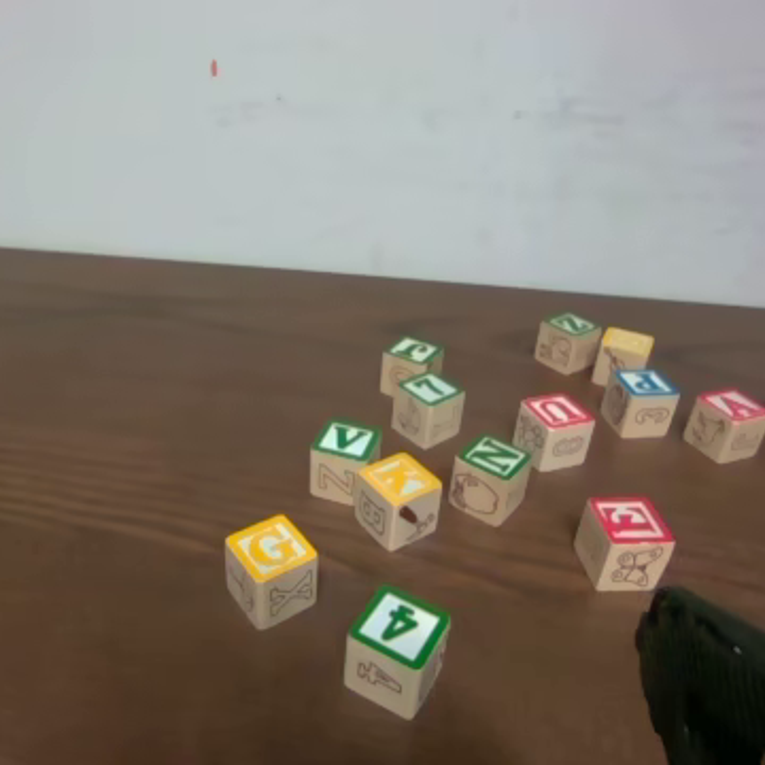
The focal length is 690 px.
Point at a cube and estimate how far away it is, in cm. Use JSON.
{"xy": [398, 634], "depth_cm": 25.6}
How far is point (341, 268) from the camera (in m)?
0.623
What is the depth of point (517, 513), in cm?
35.6
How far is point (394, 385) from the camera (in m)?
0.443
